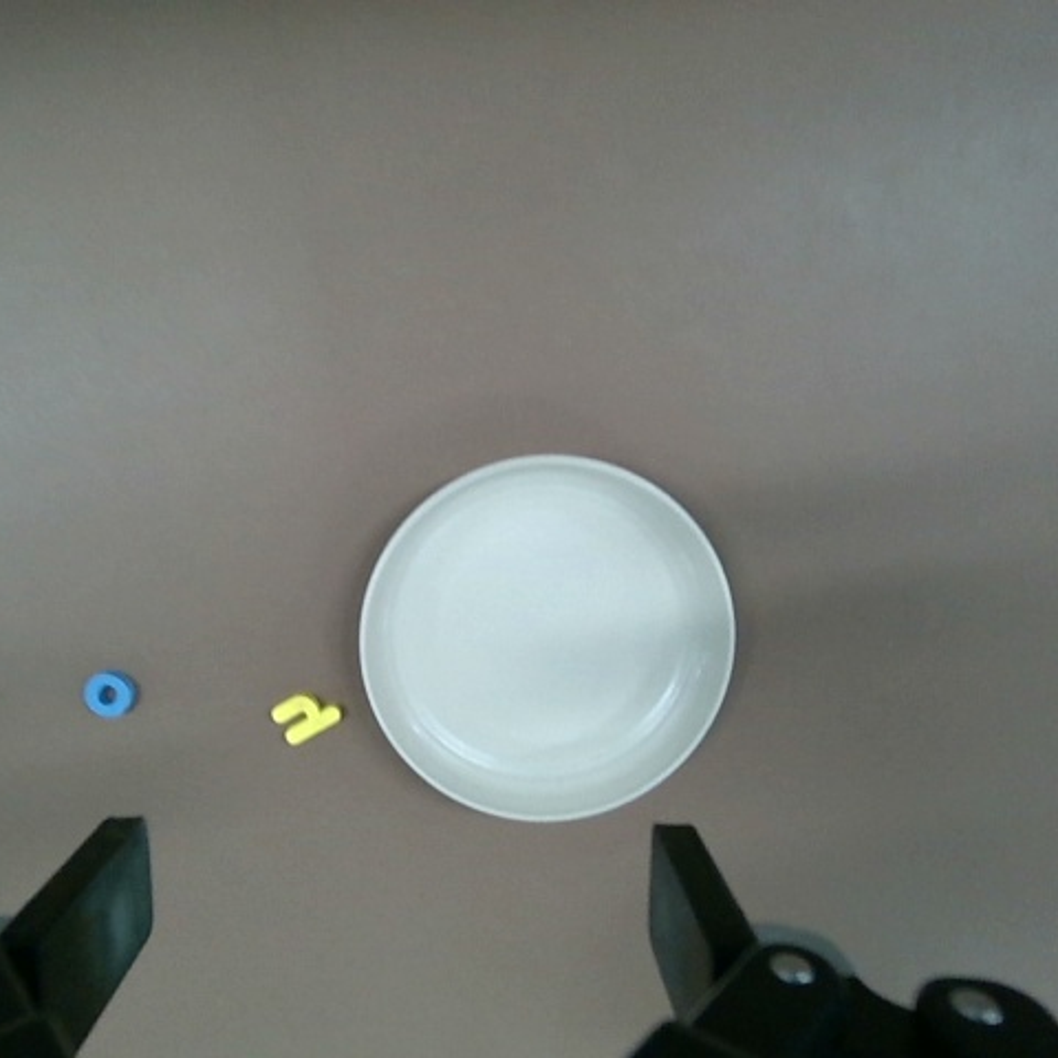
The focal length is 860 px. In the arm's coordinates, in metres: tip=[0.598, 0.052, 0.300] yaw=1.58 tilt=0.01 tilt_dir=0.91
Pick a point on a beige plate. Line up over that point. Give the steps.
Beige plate: pixel (547, 638)
Where the gripper would land: (434, 575)
Error right in the image ≈ 0.062 m
Error up in the image ≈ -0.036 m
Image right, in the arm's axes = (cos(yaw), sin(yaw)) = (cos(1.58), sin(1.58)) = (-0.009, 1.000)
Image up, in the arm's axes = (-sin(yaw), cos(yaw)) = (-1.000, -0.009)
Move = error right × image right + error up × image up = 0.062 × (-0.009, 1.000) + (-0.036) × (-1.000, -0.009) = (0.035, 0.062) m
Target = tip + move = (0.598, 0.052) + (0.035, 0.062) = (0.633, 0.114) m
Length of the move = √(0.035² + 0.062²) = 0.071 m
Already lined up (within 0.02 m)? 0.071 ≥ 0.02, so no
